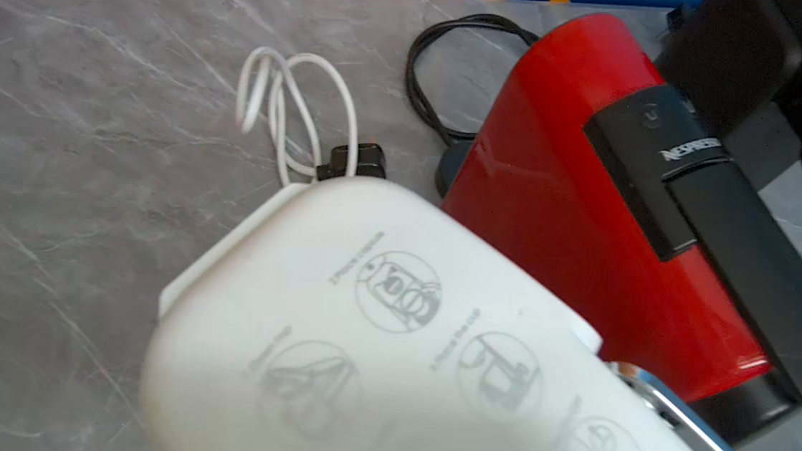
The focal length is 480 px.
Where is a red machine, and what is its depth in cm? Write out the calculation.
Location: (595, 185)
Edges: (506, 83), (779, 418)
Apparent size = √((779 − 506)² + (418 − 83)²) = 432 px
Actual size ≈ 20.1 cm
Depth = focal length × actual size / apparent size = 480 × 20.1 / 432 = 22.3 cm
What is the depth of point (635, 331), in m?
0.229
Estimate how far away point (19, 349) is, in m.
0.320
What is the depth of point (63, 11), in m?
0.447
